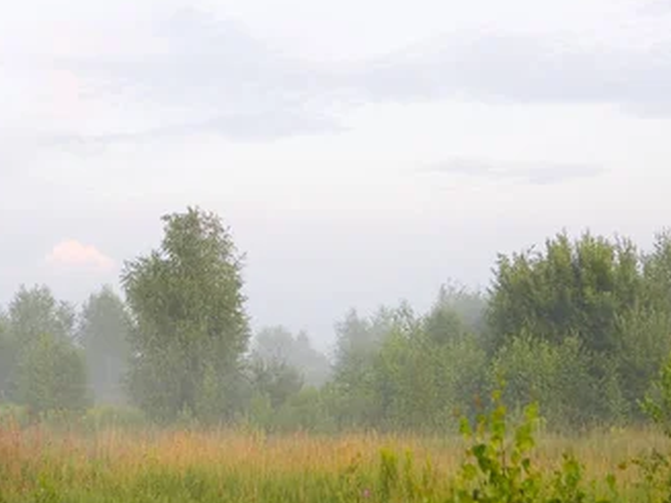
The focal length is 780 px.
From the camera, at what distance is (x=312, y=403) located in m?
29.1

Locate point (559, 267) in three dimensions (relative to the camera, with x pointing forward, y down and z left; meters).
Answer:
(24.77, 0.51, -7.01)

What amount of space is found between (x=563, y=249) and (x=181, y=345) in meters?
13.4

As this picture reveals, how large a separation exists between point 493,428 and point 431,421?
20.9m

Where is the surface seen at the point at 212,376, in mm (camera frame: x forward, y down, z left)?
(27572, 4352, 4294)

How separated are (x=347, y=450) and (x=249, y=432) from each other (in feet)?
25.0

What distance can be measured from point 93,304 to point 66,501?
5900cm

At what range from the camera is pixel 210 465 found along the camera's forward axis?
13.1 metres

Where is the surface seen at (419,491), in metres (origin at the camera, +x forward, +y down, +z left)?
(9.89, 2.95, -1.03)

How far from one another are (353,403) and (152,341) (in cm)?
751

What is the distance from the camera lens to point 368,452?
48.3 feet

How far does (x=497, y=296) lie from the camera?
2595cm

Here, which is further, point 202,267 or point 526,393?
point 202,267

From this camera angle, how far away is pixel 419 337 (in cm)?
2811

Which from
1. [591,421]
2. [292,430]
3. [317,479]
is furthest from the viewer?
[292,430]

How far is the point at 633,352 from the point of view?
2286 centimetres

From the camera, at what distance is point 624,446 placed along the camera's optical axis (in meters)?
17.0

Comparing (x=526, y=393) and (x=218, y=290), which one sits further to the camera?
(x=218, y=290)

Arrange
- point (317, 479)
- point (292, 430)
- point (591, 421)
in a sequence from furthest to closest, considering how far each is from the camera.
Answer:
point (292, 430) → point (591, 421) → point (317, 479)

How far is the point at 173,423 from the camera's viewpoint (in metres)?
27.5

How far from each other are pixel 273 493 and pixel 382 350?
16.9 metres

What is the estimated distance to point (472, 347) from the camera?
1032 inches
